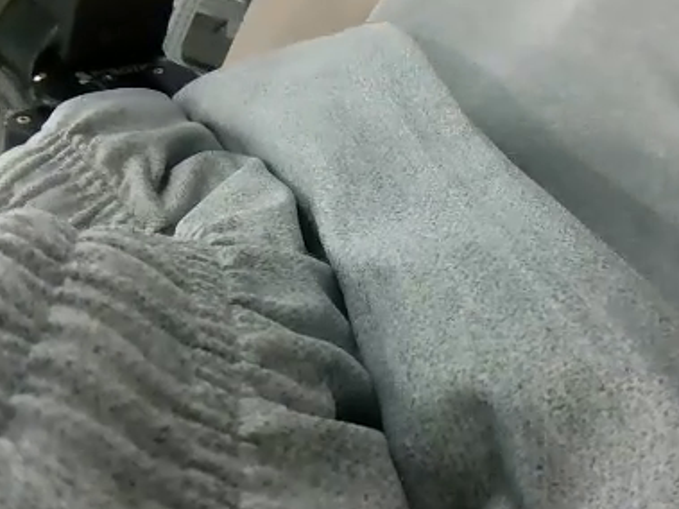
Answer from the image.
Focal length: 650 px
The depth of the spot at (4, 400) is 8.7 cm.
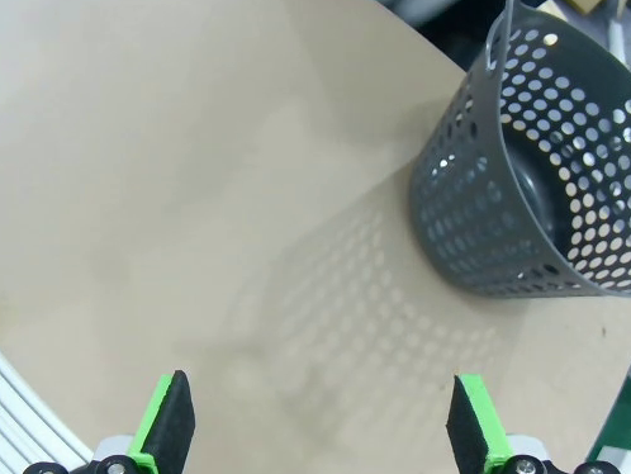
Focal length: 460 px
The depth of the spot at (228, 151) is 44.4 cm.
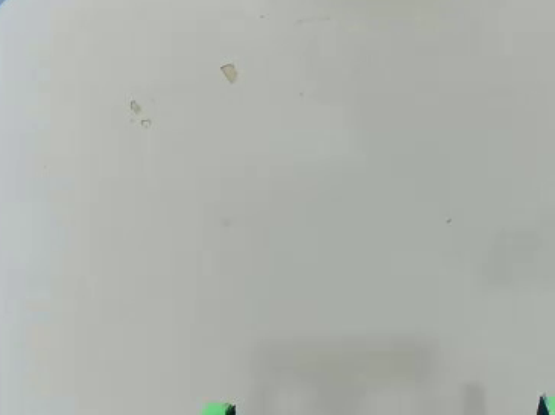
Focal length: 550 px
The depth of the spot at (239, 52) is 28.9 cm.
